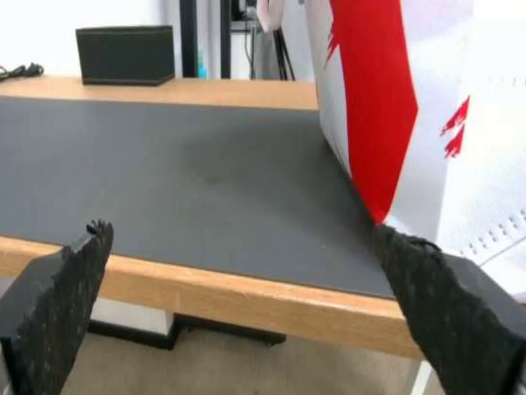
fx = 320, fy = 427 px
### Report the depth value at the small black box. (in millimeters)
742

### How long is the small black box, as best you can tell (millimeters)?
225

